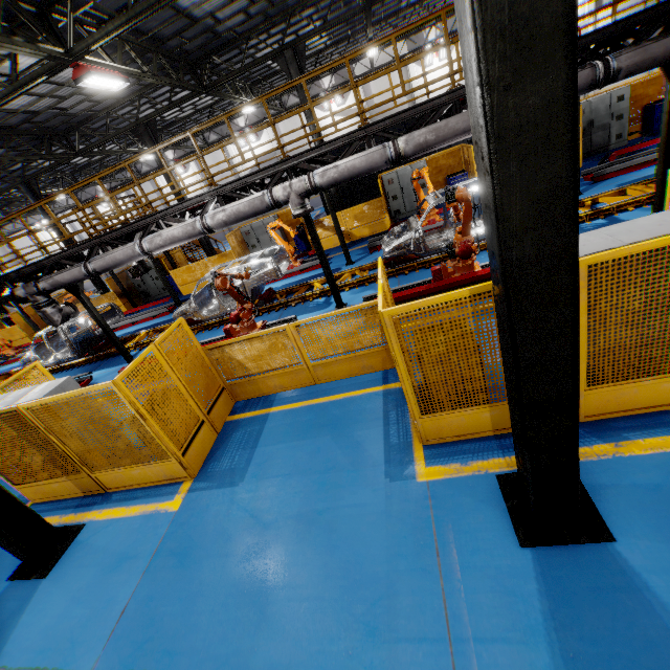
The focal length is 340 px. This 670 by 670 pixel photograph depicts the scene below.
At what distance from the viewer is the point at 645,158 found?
11.0 meters

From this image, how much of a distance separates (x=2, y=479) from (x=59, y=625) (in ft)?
19.3

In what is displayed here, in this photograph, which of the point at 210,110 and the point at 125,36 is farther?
the point at 210,110

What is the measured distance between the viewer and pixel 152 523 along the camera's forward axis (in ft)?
17.5

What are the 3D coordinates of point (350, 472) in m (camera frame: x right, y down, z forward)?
(0.22, 2.00, 4.88)

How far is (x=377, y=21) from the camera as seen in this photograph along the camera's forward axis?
18.7 m

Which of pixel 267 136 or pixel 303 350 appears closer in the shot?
pixel 303 350

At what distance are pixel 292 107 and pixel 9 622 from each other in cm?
3237

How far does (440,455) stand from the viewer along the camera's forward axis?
181 inches

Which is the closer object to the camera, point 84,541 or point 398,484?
point 398,484

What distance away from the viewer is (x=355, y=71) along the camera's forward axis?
26.0m

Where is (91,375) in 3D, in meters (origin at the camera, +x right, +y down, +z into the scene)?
(-8.61, 1.42, 11.84)

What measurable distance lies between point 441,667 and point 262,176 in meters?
9.14

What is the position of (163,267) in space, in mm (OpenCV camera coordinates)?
(-10490, -4138, 20531)

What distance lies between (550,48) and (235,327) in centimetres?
883

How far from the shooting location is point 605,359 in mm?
3859

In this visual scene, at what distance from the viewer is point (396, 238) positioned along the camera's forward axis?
37.0ft

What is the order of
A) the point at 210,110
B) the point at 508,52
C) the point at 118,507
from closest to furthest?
the point at 508,52 → the point at 118,507 → the point at 210,110

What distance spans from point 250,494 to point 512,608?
360 cm

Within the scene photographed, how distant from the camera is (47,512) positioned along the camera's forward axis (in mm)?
6504

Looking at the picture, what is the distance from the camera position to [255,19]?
512 inches

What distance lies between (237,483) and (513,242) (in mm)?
5262

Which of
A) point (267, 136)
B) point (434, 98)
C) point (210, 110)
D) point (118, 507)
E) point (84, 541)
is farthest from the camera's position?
point (267, 136)
